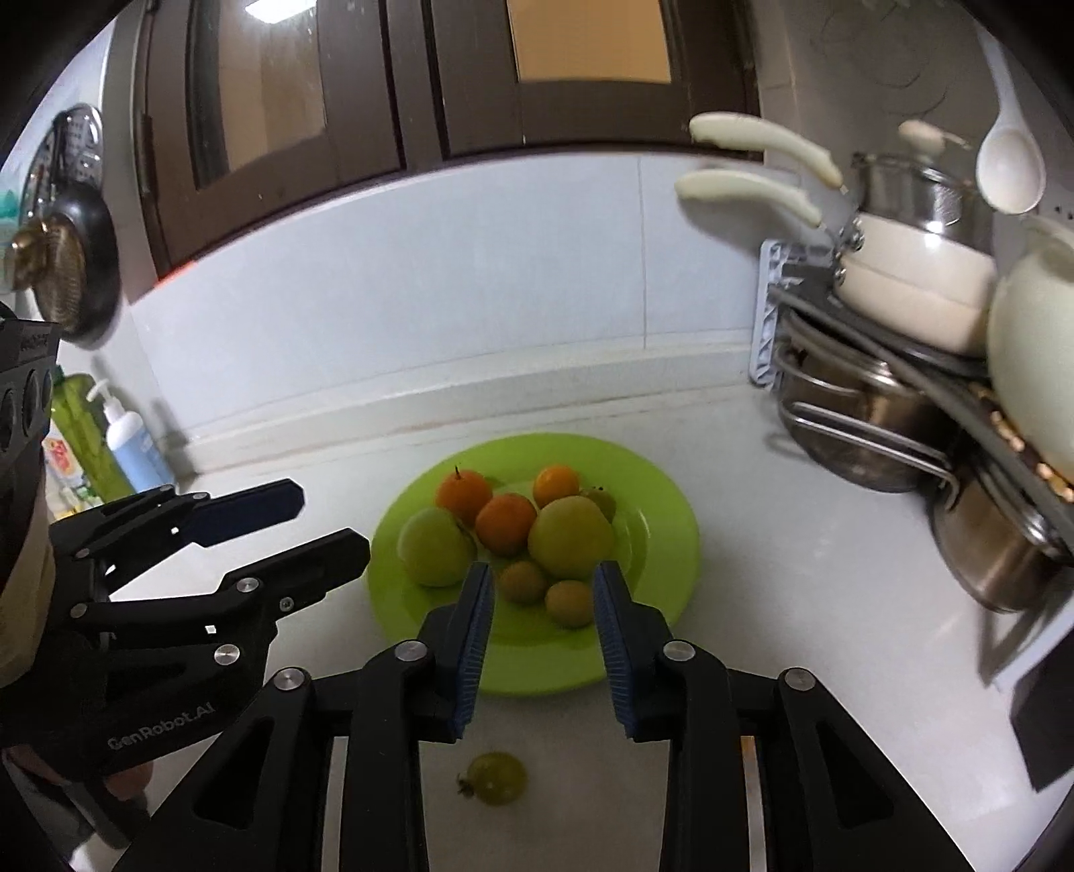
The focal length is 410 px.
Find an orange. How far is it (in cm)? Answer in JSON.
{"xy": [557, 482], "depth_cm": 28.2}
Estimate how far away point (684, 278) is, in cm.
36.3
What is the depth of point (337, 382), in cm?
38.8
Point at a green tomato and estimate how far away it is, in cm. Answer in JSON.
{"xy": [494, 776], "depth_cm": 14.3}
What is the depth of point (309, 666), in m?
0.21
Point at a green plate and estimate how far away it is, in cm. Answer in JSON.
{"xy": [531, 655], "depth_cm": 20.4}
